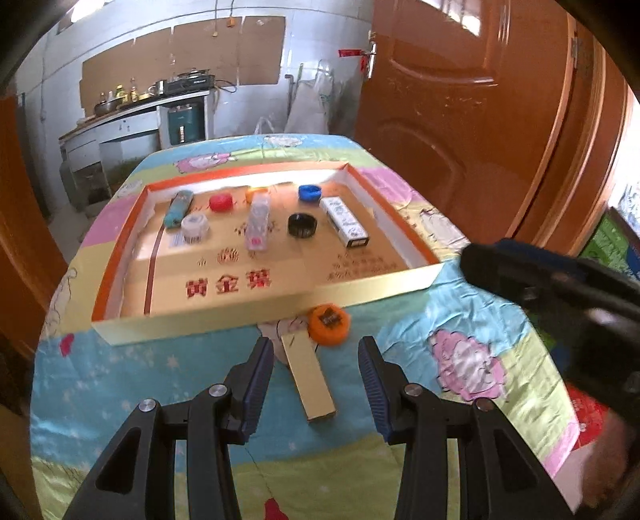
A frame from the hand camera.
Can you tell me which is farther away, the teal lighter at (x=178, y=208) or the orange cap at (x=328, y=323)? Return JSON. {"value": "teal lighter"}
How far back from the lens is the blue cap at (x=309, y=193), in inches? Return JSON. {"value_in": 11.5}
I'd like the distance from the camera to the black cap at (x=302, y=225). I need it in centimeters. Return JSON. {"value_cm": 24.4}
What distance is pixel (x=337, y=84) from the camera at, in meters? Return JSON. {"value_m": 1.172}
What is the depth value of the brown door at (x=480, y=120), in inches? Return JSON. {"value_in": 15.9}
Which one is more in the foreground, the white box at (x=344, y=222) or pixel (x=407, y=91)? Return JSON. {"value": "white box at (x=344, y=222)"}
